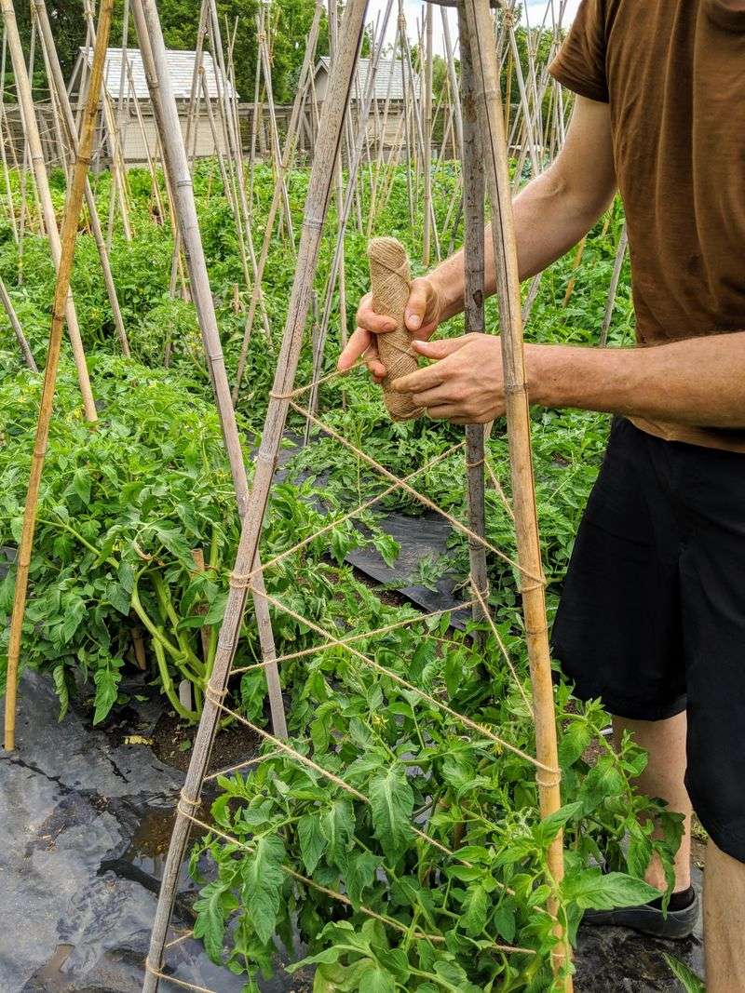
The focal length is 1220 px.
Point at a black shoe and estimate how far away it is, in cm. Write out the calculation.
Pixel: (653, 918)
Opposite edges: (582, 920), (697, 916)
Span in the image = √((697 - 582)² + (920 - 916)²) = 115 px
True span ≈ 18.0 cm
Distance from the camera = focal length × true span / span in the image = 1220 × 18.0 / 115 = 191.0 cm
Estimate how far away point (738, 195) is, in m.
1.493
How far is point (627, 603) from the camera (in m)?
1.790
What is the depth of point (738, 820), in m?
1.565
